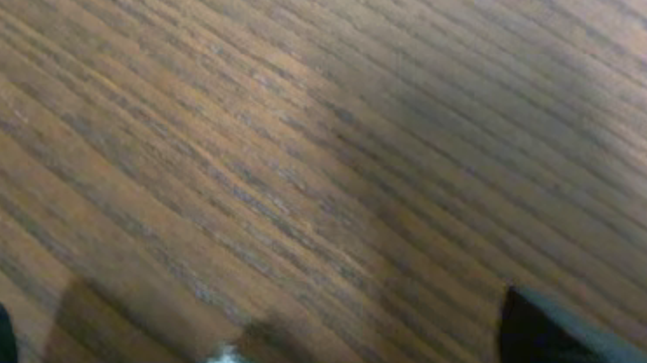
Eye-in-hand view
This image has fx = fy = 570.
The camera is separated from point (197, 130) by 12.7 centimeters.
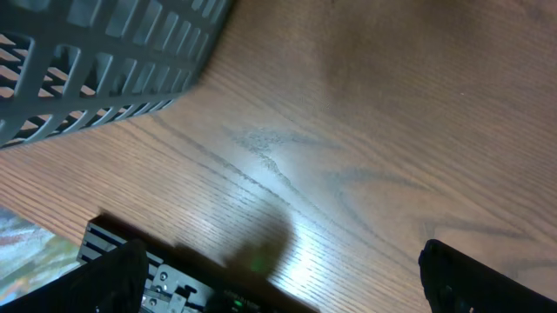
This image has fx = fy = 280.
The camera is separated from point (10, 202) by 36.9 centimeters.
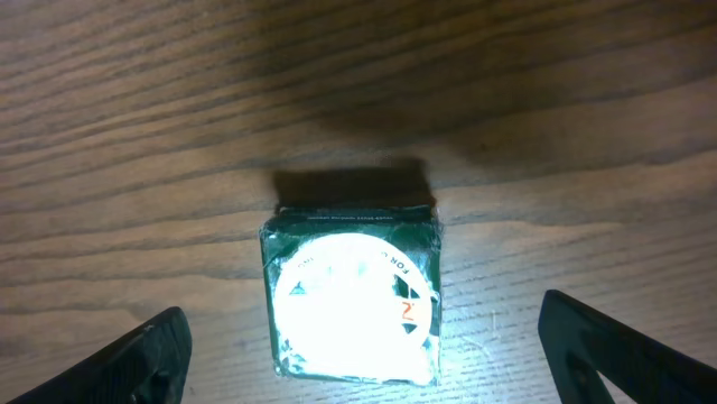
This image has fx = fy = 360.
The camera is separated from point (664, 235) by 13.7 centimeters.
